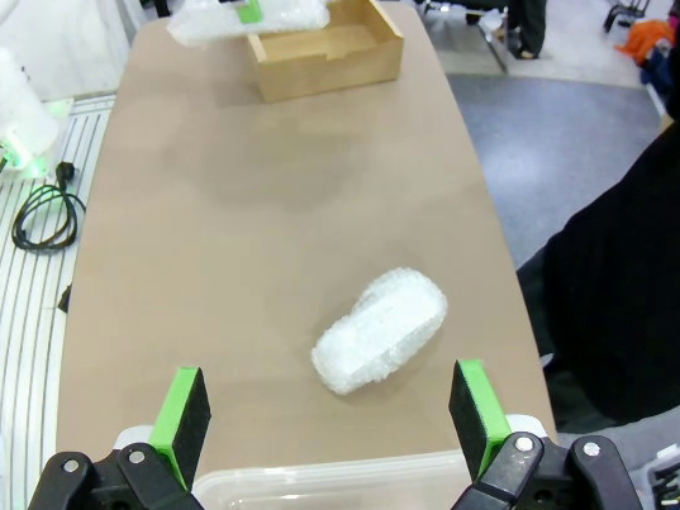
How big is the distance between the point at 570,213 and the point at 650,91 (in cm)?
134.1

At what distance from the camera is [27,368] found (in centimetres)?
61.9

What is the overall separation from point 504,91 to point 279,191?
187.5 cm

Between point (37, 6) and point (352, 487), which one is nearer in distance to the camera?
point (352, 487)

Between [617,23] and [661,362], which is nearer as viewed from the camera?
[661,362]

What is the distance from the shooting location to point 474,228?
0.620 m

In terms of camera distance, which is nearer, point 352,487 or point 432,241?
point 352,487

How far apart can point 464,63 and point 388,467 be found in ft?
7.346

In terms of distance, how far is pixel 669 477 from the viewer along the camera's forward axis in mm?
1136

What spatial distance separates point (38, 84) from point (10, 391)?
177.7cm

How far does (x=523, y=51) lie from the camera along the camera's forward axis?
88.75 inches

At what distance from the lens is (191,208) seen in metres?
0.620

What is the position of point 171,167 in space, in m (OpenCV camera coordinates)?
(-0.253, -0.131, 0.655)

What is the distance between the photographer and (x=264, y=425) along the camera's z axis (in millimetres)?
482

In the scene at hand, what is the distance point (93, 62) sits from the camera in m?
1.754

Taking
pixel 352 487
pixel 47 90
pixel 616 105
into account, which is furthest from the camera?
pixel 616 105

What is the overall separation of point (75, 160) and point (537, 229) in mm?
1607

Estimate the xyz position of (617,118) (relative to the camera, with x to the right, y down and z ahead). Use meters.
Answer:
(1.505, -0.726, 2.108)

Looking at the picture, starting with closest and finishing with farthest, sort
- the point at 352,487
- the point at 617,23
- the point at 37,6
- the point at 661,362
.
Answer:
the point at 352,487 → the point at 661,362 → the point at 37,6 → the point at 617,23

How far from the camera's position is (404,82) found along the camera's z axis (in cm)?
76.5

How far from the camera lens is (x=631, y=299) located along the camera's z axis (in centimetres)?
52.7

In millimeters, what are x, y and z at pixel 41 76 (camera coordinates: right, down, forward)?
(-1384, -827, 1715)

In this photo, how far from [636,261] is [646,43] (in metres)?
2.767
